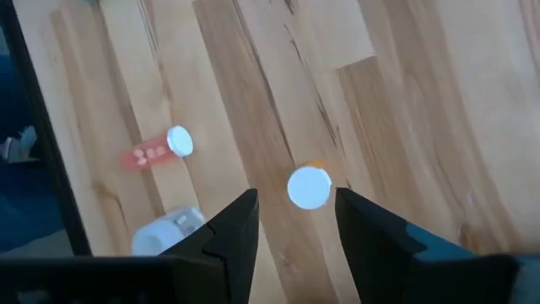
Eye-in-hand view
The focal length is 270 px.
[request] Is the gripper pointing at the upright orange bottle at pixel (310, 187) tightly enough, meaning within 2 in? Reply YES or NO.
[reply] YES
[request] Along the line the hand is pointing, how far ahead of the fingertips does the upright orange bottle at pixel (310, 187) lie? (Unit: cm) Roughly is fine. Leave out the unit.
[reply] 5
